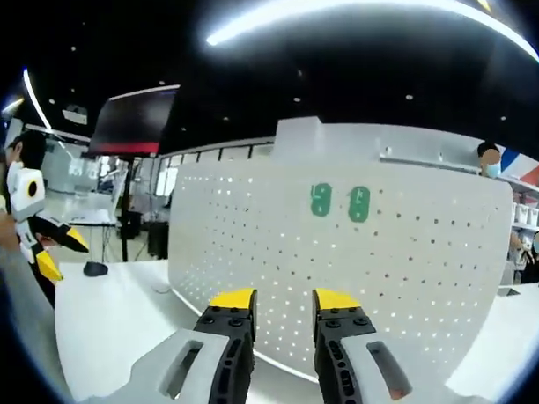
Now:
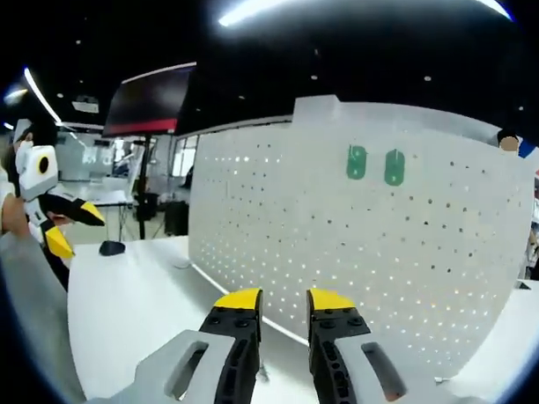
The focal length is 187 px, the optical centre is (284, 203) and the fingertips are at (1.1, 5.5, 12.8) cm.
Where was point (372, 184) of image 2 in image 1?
[338, 220]
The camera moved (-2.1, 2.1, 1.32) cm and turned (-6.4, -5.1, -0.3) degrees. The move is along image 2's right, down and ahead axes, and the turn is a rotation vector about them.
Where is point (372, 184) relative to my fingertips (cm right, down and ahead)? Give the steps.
In image 1: (338, 220)
Lens distortion: too large to triangulate
Depth by eye ≈ 21.7 cm
Right of the camera ≈ 11.2 cm
Down from the camera ≈ -2.4 cm
From the fingertips = (right, down, depth) − fingertips = (11.2, -2.4, 21.7) − (1.1, 5.5, 12.8) = (10.1, -7.9, 8.9) cm
Between the fingers? no
